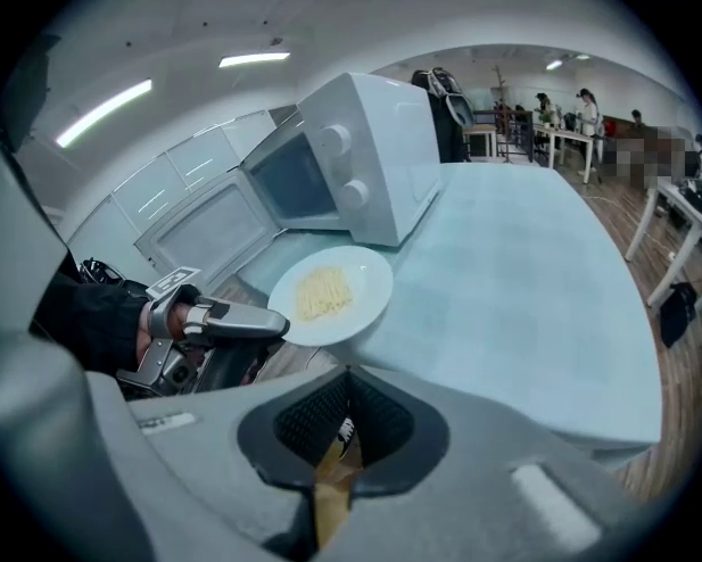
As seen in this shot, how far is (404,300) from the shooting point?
0.701 ft

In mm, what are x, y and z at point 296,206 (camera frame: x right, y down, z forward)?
(-144, -196, 421)

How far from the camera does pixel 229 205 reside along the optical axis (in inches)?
15.85

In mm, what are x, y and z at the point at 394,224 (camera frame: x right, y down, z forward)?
(63, -83, 241)

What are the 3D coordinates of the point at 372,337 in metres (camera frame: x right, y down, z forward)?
(0.025, 0.065, 0.193)

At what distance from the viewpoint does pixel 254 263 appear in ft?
1.544

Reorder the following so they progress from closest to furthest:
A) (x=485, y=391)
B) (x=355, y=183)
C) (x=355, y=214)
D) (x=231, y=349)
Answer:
(x=485, y=391)
(x=231, y=349)
(x=355, y=183)
(x=355, y=214)

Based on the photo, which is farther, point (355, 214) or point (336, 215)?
point (336, 215)

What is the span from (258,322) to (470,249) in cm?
29.9

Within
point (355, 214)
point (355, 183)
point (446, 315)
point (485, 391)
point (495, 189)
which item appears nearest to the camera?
point (485, 391)

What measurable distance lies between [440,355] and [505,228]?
26.4 cm

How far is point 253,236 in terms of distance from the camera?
482 millimetres

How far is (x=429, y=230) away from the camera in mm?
300

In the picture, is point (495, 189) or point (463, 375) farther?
point (495, 189)

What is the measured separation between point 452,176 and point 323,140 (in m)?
0.485

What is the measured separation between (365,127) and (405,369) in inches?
10.38

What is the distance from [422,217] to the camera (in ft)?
1.102

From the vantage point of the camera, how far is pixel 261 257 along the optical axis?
479 mm

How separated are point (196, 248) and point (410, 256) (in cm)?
52.4

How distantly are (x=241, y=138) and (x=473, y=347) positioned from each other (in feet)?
13.749

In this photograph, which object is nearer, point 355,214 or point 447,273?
point 447,273

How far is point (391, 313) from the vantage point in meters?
0.207

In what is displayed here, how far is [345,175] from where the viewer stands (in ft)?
0.730
